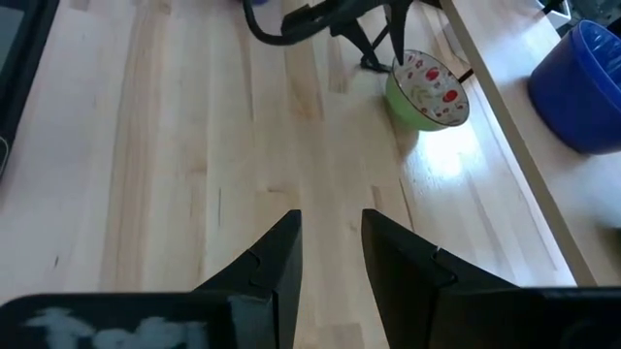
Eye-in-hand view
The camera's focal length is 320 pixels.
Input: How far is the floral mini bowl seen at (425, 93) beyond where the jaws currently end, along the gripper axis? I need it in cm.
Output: 36.0 centimeters more.
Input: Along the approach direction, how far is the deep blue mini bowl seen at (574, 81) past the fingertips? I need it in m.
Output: That'd be 0.158 meters.
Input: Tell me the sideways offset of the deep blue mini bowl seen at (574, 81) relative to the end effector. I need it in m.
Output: Something like 0.197 meters to the right.
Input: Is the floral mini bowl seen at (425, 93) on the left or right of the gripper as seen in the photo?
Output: Right, I think.
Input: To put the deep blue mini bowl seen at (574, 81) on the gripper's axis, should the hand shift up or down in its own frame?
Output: It's up in the gripper's frame.
